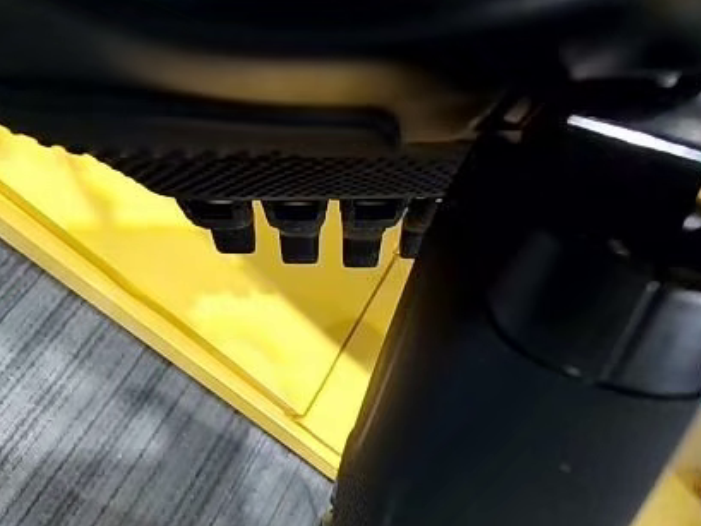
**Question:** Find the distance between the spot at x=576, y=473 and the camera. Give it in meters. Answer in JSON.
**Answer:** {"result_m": 0.072}

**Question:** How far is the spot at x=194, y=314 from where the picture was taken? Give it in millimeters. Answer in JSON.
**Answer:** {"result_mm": 407}

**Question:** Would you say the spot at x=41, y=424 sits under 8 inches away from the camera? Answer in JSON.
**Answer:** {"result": false}

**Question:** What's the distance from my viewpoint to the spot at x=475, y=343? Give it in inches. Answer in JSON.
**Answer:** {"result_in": 2.8}

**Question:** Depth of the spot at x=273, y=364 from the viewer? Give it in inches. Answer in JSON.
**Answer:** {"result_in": 17.5}

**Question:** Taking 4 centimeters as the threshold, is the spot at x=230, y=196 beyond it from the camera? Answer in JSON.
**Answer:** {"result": true}

